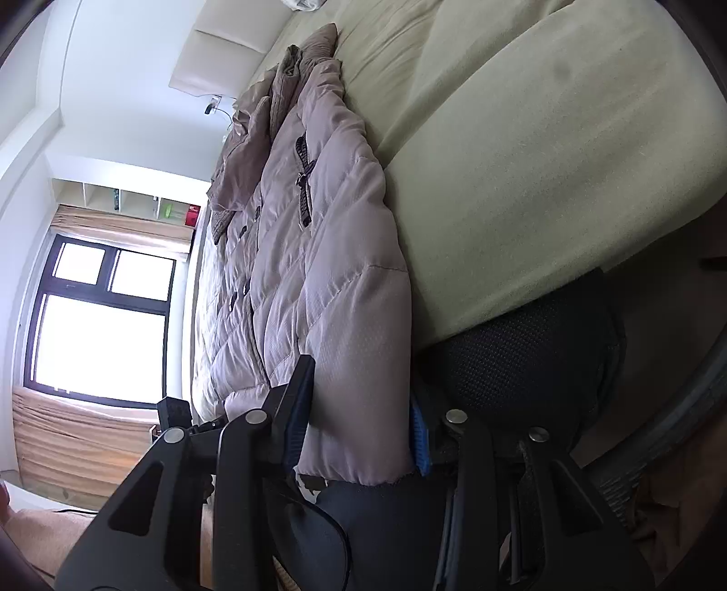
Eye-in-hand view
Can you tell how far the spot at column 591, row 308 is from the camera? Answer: About 6.9 centimetres
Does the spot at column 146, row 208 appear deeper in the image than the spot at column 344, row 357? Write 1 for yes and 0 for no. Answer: 1
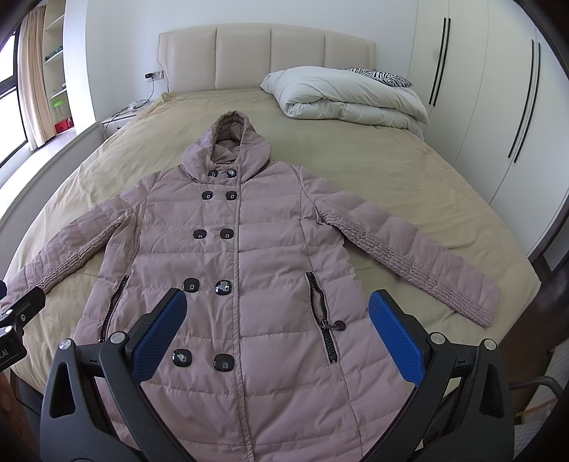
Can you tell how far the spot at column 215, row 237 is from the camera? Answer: About 33.7 centimetres
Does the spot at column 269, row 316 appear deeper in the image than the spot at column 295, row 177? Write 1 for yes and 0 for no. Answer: 0
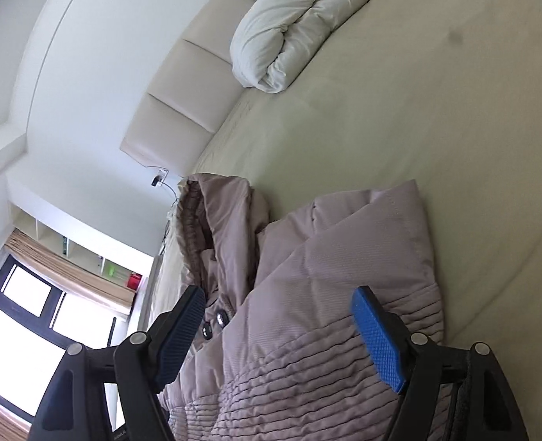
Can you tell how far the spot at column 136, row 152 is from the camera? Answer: About 155.4 centimetres
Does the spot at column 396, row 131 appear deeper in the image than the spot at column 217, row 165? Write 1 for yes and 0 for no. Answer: 0
